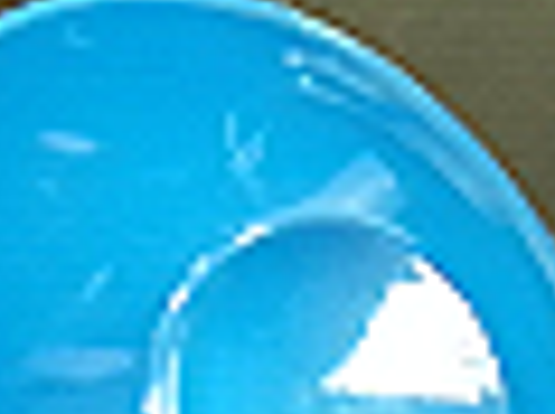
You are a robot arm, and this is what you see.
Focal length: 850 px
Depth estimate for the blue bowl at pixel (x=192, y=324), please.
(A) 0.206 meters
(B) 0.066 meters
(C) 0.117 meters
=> A
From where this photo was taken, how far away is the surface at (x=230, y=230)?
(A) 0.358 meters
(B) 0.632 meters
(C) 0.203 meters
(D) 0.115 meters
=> C
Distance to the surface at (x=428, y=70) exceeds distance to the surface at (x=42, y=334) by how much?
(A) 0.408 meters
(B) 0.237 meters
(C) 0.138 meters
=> B
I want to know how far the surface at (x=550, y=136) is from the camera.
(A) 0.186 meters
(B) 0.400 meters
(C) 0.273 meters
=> B
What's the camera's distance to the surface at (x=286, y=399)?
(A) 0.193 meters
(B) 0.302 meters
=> A
